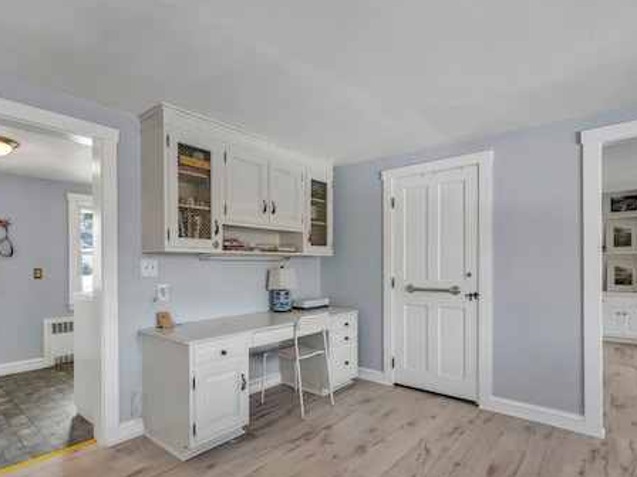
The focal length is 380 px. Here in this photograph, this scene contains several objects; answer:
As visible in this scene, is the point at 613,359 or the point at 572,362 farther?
the point at 613,359

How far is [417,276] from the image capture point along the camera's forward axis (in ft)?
12.0

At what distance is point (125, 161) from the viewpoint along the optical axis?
2.70 metres

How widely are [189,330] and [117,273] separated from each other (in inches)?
25.4

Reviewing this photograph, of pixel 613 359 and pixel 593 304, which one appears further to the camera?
pixel 613 359

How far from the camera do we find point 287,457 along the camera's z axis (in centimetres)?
236

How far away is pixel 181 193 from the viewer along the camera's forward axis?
2741mm

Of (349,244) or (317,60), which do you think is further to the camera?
(349,244)

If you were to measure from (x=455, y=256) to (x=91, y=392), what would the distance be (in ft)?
10.4

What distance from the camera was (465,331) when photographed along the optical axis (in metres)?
3.36

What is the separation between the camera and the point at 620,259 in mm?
6321

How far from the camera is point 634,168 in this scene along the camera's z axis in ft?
15.5

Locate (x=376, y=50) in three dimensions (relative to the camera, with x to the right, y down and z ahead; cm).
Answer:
(29, -96, 203)

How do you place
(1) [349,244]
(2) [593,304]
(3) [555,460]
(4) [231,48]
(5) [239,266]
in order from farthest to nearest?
(1) [349,244], (5) [239,266], (2) [593,304], (3) [555,460], (4) [231,48]

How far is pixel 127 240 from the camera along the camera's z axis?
2663 millimetres

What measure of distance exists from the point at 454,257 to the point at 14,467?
11.7 ft

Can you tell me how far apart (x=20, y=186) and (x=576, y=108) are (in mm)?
5505

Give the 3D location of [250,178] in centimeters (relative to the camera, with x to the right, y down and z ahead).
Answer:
(-58, -50, 320)

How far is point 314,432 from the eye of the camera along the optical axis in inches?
107

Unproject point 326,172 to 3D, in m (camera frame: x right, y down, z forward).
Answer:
(0.07, -0.68, 4.05)

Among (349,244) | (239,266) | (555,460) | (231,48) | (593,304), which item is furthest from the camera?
(349,244)

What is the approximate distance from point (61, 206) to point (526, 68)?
5013 millimetres

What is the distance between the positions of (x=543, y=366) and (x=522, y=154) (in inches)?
67.0
